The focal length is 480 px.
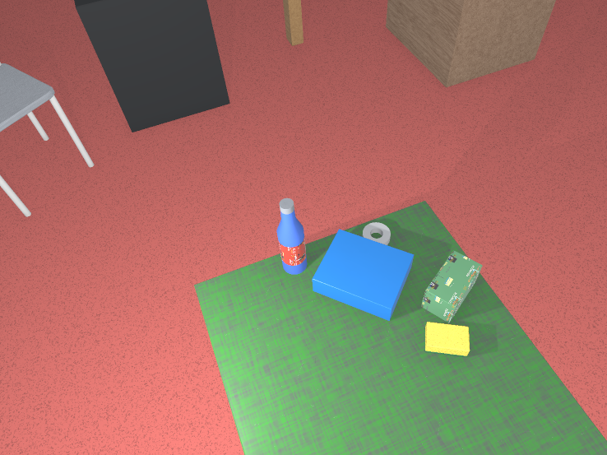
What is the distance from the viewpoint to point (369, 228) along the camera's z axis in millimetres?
1196

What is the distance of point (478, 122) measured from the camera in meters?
2.441

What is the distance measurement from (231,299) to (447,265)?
0.500m

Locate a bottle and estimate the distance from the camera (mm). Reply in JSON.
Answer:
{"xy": [291, 239], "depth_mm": 1038}

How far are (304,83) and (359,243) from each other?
5.987ft

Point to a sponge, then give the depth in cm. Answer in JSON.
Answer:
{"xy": [447, 339], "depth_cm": 99.3}

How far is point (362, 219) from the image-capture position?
210.6 cm

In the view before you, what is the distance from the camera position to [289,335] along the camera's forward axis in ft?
3.464

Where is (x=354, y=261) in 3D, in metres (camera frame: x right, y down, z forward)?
(0.119, 0.078, 1.096)

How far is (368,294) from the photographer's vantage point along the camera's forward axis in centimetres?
104.3

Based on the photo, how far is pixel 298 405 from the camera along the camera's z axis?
3.160 ft

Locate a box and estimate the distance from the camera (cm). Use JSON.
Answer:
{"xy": [363, 274], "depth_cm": 107.4}

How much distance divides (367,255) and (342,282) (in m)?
0.093

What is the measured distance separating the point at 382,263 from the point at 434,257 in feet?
0.503

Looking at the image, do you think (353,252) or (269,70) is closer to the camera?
(353,252)

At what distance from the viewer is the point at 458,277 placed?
103.2 centimetres

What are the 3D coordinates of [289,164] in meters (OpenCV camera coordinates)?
(-0.070, -0.308, 2.338)

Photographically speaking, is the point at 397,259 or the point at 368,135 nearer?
the point at 397,259

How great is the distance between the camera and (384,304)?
1.026 m

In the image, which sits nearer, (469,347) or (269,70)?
(469,347)
